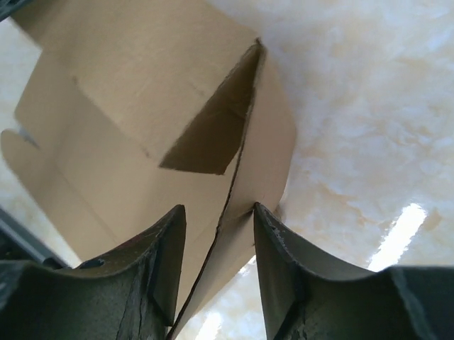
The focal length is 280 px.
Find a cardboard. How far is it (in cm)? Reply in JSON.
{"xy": [167, 115], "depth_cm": 10.6}
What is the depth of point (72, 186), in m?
0.37
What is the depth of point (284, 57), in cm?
26.5
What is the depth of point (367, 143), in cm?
24.4
